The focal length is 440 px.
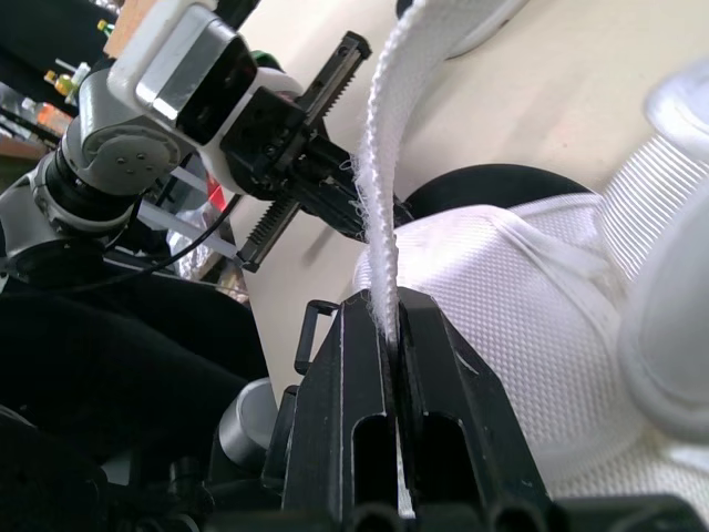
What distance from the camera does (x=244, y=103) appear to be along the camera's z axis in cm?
19.2

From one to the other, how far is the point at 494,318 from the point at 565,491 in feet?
0.150

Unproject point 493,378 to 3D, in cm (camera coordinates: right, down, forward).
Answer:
(2.2, 1.7, 6.9)

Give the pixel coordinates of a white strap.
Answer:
(381, 144)

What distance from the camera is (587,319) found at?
0.117 meters

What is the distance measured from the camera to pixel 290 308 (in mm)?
270

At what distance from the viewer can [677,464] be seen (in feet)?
0.326

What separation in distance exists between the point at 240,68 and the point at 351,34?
65 millimetres

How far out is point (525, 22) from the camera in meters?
0.227

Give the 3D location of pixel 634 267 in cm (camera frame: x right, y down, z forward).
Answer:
(7.9, -0.1, 12.2)

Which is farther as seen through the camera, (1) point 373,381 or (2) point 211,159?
(2) point 211,159

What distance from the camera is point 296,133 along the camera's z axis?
19.4cm

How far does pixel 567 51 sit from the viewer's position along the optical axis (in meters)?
0.203

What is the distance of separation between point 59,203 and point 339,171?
21.2cm

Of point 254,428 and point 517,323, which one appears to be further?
point 254,428

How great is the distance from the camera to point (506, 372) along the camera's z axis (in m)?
0.114

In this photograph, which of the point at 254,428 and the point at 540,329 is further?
the point at 254,428
